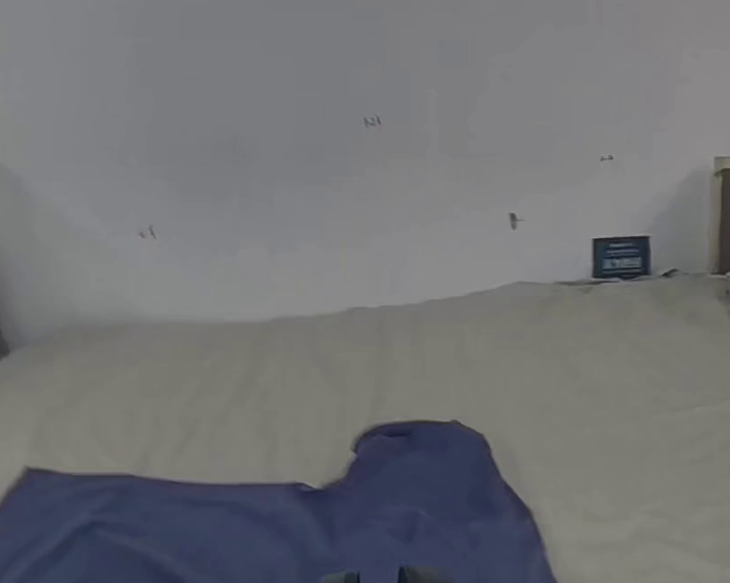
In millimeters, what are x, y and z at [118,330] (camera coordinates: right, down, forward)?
(-683, 93, 1302)

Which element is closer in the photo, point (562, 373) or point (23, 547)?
point (23, 547)

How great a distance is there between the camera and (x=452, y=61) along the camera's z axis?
47.68 inches

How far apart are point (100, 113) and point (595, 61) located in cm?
134.3

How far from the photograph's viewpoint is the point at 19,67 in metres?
1.219

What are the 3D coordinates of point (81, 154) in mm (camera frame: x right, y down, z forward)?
(-802, -408, 1284)

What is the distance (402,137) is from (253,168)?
0.388 meters

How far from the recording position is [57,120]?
126.0 centimetres

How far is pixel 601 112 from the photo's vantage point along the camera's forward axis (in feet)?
3.999

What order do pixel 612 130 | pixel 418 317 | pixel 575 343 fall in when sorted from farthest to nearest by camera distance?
1. pixel 612 130
2. pixel 418 317
3. pixel 575 343

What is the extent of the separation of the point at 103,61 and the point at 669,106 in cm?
156.4

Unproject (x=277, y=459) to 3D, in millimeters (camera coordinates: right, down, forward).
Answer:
(-107, 202, 586)

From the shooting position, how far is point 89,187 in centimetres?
130.6

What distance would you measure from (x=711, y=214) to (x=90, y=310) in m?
1.833

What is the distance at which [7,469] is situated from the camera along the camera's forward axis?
23.47 inches

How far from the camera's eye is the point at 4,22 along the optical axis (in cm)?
118.1

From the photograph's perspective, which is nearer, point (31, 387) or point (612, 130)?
point (31, 387)

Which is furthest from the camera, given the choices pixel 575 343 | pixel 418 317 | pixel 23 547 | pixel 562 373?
pixel 418 317

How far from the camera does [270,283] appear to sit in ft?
4.419

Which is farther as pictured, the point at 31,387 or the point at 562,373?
the point at 31,387

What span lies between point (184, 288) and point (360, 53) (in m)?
0.781

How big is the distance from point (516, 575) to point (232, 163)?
3.889 feet

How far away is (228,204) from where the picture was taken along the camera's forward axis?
4.290 ft
